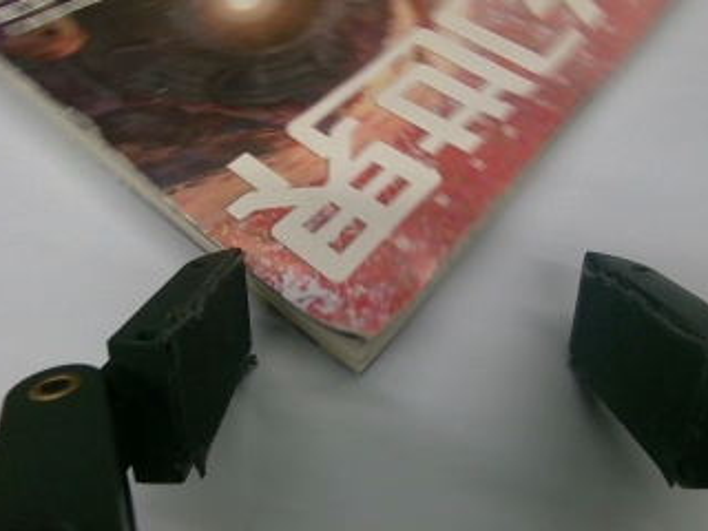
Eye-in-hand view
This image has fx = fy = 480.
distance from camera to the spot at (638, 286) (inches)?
3.1
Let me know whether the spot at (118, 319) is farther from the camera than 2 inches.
Yep
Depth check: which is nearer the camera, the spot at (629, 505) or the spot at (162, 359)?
spot at (162, 359)
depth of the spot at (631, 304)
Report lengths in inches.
3.1
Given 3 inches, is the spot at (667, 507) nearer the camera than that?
Nope
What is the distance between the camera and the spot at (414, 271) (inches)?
4.8
